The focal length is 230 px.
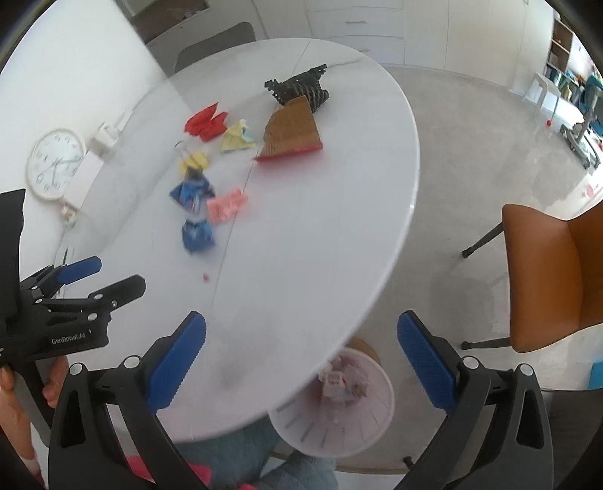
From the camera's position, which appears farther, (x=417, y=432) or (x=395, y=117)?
(x=417, y=432)

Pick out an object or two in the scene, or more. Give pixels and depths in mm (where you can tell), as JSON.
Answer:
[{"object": "white bin", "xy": [335, 414], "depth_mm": 483}, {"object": "orange chair", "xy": [554, 275]}, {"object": "clock", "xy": [56, 164]}]

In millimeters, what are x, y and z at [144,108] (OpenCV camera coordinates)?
(-608, -548, 626)

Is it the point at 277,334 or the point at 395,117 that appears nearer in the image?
the point at 277,334

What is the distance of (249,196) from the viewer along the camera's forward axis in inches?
12.22

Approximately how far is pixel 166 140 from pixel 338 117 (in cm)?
40.5

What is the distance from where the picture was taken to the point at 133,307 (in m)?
0.297

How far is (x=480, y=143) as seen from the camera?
1.061 meters

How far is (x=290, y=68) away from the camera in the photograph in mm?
441

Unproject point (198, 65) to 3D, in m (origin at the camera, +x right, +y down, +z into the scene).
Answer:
(-0.416, -0.756, 0.660)

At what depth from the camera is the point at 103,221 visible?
41.1cm

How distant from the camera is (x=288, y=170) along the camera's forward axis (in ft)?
1.020

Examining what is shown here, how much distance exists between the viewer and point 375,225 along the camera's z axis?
0.252m

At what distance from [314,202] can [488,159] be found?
1.467 m

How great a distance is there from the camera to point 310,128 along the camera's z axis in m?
0.301

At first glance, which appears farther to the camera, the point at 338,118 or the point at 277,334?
the point at 338,118

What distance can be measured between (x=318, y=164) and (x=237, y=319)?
0.225 m

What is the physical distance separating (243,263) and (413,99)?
1745mm
